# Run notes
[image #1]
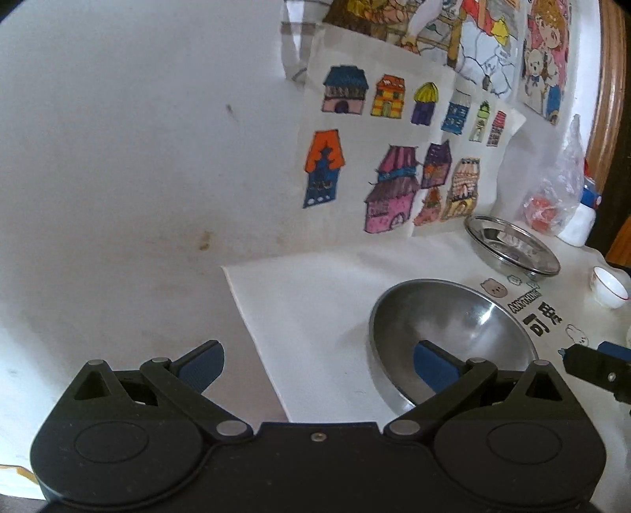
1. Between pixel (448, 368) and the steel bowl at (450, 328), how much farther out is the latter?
~9.0 centimeters
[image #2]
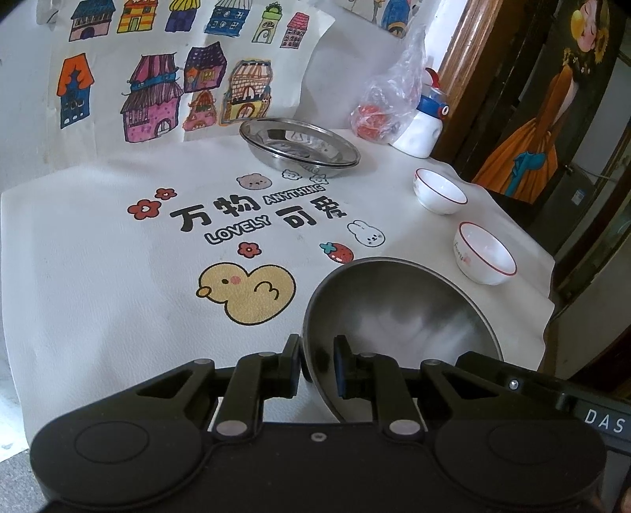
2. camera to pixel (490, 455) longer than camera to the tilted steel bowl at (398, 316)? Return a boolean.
False
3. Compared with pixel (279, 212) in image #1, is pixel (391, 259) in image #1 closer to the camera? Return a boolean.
False
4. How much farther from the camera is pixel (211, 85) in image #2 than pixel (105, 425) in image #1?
25.5 centimeters
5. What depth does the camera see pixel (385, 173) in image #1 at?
~31.1 centimeters
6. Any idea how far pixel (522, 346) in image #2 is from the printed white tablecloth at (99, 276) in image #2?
~38.7 centimeters
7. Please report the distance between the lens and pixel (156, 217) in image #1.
~22.3 centimeters
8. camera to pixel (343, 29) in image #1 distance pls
~19.3 centimeters
